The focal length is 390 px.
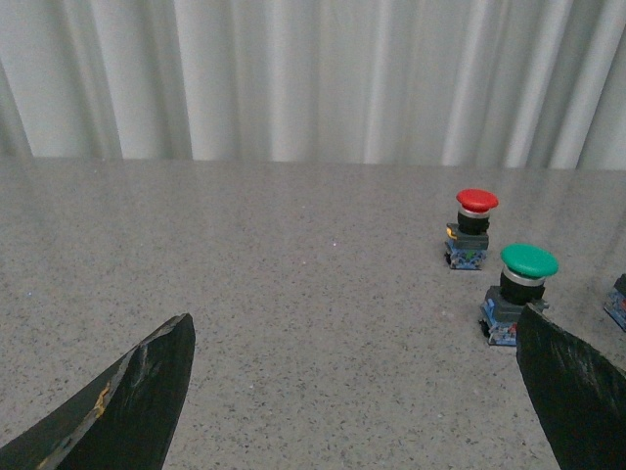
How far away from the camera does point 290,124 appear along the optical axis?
66.1cm

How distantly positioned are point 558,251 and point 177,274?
412mm

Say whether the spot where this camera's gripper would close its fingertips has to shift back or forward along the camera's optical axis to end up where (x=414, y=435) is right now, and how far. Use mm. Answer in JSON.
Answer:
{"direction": "forward", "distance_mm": 136}

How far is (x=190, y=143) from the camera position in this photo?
0.690 meters

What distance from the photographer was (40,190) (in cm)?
55.9

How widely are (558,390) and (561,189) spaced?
62.8cm

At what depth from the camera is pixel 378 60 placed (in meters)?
0.609

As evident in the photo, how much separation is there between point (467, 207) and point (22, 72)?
0.707 metres

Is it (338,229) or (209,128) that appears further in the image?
(209,128)

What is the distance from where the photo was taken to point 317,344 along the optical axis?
11.95 inches

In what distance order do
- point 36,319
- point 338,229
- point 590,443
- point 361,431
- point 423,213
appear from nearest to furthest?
1. point 590,443
2. point 361,431
3. point 36,319
4. point 338,229
5. point 423,213

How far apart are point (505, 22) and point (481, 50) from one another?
0.055m

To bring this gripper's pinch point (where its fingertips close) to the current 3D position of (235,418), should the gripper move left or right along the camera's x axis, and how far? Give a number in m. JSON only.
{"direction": "left", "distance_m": 0.059}

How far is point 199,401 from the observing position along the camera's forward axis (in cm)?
25.6

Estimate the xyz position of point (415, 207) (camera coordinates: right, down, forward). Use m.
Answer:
(0.139, -0.046, 0.530)

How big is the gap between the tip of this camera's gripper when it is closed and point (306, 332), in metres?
0.220

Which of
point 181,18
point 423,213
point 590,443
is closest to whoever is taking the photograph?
point 590,443

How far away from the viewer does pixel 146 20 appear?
0.613 metres

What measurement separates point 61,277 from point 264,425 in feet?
0.865

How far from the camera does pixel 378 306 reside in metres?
0.344

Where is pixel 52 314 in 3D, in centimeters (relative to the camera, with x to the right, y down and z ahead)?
(-22.0, 6.2, 32.7)

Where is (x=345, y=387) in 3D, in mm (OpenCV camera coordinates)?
(23, 101, 268)

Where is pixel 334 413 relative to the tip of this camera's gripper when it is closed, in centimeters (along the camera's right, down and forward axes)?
(0.3, 9.3, 14.8)

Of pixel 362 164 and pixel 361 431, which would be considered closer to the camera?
pixel 361 431

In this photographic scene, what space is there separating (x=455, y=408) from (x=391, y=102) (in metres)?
0.517

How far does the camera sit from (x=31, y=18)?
0.595 meters

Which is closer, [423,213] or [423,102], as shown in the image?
[423,213]
